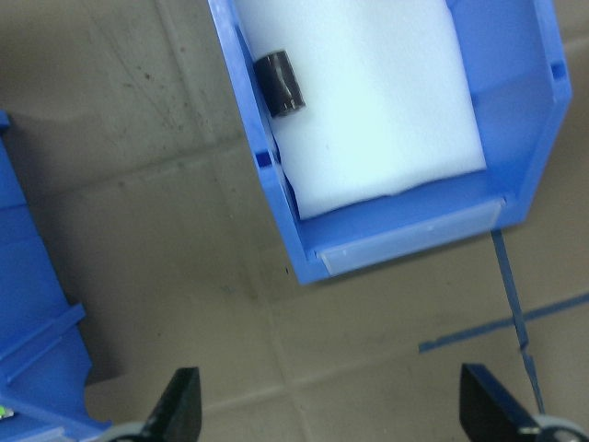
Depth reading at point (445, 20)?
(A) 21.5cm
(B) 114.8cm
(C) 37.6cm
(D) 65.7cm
(C) 37.6cm
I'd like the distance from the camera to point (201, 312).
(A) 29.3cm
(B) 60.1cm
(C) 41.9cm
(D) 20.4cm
(C) 41.9cm
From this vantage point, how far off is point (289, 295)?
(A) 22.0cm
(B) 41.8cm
(B) 41.8cm
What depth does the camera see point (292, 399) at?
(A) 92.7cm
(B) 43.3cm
(B) 43.3cm
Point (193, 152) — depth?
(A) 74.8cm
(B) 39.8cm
(B) 39.8cm
